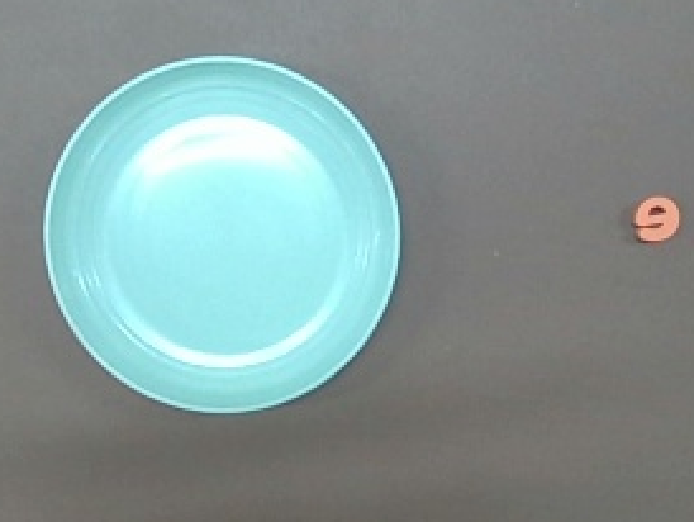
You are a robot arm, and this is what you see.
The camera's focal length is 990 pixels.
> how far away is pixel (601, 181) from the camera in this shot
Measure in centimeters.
58.1
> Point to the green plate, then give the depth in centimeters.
(224, 231), 56.1 centimeters
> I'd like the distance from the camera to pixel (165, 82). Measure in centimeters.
54.2
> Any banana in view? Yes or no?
no
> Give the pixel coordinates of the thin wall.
not in this picture
